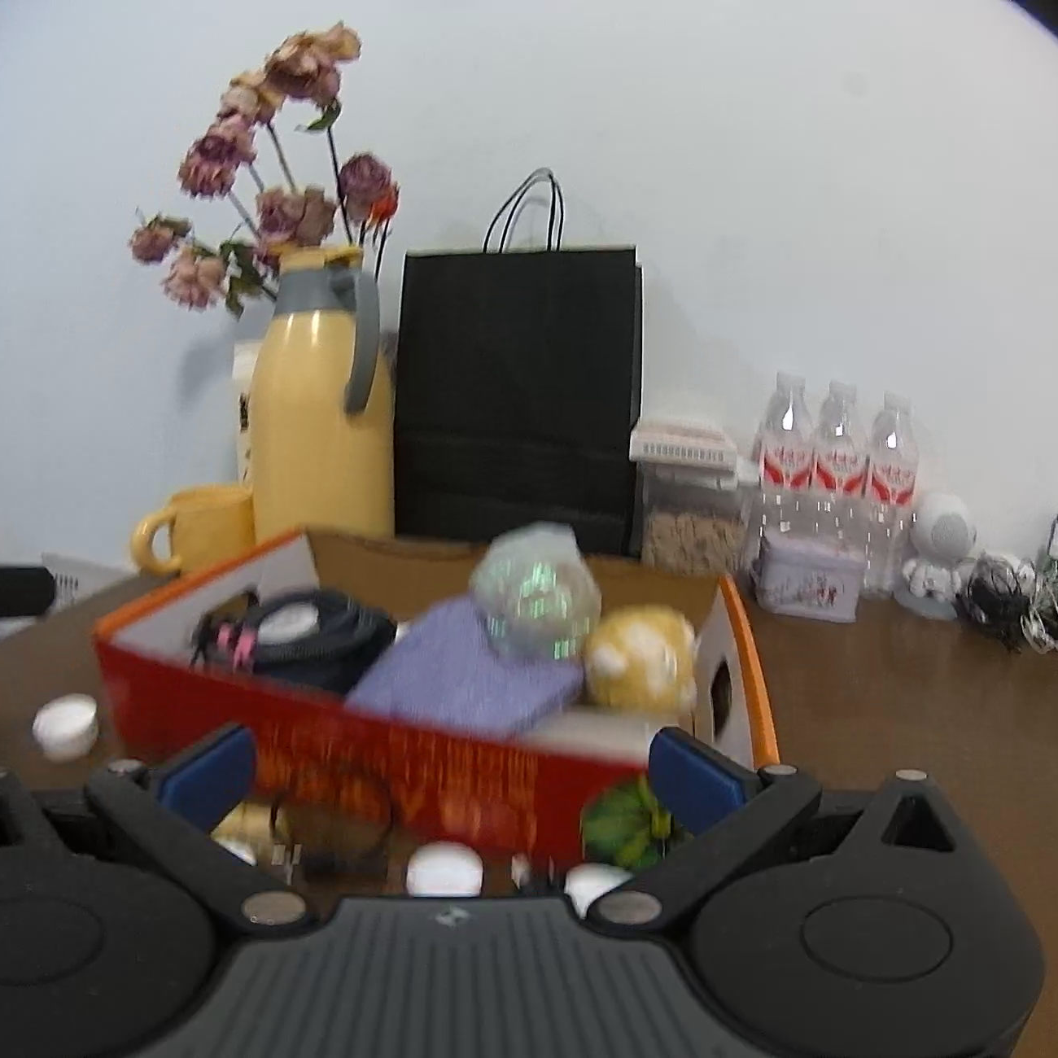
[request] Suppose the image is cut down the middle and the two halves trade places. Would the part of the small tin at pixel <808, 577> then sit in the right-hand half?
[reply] no
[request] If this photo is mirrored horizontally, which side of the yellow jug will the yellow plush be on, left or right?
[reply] left
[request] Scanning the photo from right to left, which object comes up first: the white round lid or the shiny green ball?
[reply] the shiny green ball
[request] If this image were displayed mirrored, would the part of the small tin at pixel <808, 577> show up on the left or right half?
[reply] left
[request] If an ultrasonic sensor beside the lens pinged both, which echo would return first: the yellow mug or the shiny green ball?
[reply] the shiny green ball
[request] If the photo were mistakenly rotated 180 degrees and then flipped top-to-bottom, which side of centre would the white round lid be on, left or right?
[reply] right
